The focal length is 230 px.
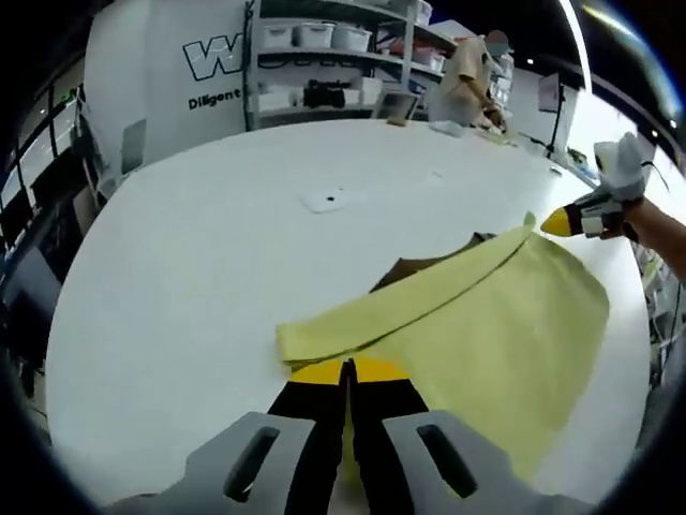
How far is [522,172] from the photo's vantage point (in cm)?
53.8

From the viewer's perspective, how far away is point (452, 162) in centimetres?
46.3

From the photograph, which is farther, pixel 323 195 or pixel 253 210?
pixel 323 195

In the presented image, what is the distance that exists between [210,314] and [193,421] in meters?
0.087

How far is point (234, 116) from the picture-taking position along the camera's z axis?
68.37 inches

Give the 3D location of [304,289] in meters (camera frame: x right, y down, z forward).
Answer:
(-0.035, 0.026, 0.180)

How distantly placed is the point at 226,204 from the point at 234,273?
0.140m

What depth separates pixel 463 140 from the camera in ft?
2.415

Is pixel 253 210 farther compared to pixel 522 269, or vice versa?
pixel 253 210

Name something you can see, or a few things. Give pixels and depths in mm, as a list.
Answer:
- yellow garment (482, 322): 148 mm

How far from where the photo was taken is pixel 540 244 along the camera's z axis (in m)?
0.222

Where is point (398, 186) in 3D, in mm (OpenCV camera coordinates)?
(77, -108, 329)

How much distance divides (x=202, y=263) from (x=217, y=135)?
2.288m

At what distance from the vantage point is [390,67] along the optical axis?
2.110 m

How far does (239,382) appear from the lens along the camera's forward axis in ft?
0.389

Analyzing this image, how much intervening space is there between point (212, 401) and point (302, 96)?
2.052 m

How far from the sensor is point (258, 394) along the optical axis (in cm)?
11.5

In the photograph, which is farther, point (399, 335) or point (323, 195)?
point (323, 195)
